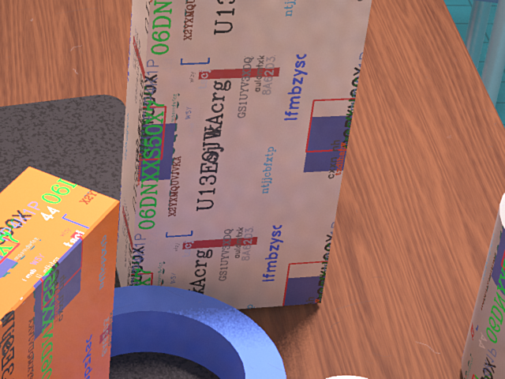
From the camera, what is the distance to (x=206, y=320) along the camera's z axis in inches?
26.10

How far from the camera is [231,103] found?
2.083 ft

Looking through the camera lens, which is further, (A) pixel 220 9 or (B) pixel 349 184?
(B) pixel 349 184

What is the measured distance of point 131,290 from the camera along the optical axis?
2.211 ft

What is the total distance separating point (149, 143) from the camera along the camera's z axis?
2.093ft

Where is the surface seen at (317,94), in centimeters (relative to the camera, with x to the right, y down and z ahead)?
(2.7, -4.0, 64.2)

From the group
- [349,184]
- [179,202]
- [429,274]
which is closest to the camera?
[179,202]

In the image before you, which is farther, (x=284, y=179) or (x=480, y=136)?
(x=480, y=136)

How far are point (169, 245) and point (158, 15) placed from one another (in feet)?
0.387

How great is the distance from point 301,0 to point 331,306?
16.9cm

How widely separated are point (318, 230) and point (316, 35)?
0.103 meters

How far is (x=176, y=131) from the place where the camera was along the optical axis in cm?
63.7

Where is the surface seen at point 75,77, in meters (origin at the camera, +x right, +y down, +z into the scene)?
(-0.098, -0.062, 0.852)

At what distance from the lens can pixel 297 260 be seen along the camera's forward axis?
69.6 cm

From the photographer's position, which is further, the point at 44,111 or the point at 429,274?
the point at 44,111

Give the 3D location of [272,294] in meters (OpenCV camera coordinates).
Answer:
(0.009, 0.048, 0.705)

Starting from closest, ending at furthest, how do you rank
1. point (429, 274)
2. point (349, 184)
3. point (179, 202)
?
point (179, 202) → point (429, 274) → point (349, 184)

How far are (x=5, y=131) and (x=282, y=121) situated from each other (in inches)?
8.24

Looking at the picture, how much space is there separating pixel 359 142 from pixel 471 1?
1.421 metres

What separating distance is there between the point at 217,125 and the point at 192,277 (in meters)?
0.083

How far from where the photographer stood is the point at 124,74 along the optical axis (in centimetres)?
85.9

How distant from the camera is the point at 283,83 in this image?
63.4 centimetres

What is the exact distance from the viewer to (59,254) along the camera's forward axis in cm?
47.8
